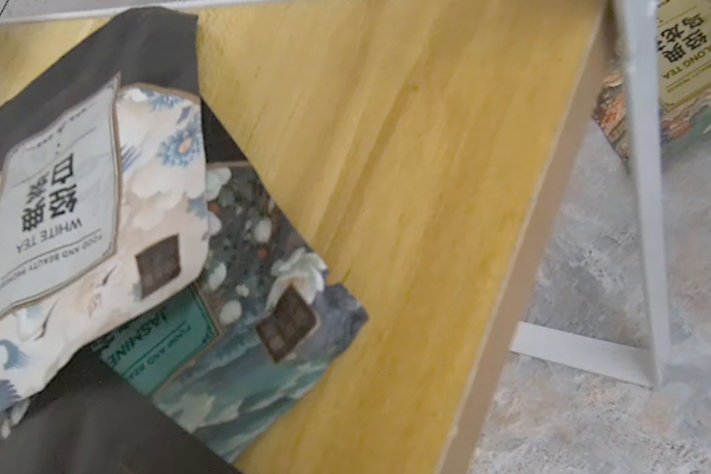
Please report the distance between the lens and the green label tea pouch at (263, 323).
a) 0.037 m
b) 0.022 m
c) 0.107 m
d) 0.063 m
c
